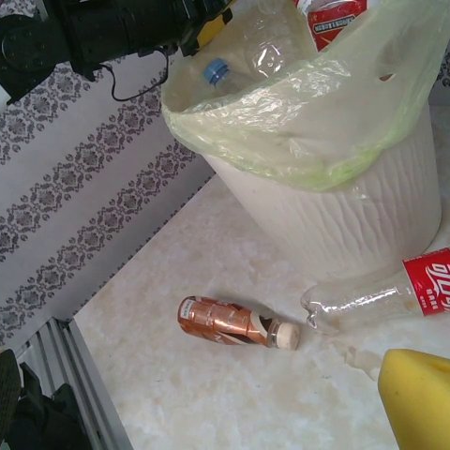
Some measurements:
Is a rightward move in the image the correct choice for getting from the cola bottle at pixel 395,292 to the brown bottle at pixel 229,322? No
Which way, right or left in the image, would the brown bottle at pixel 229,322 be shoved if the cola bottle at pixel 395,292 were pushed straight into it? Left
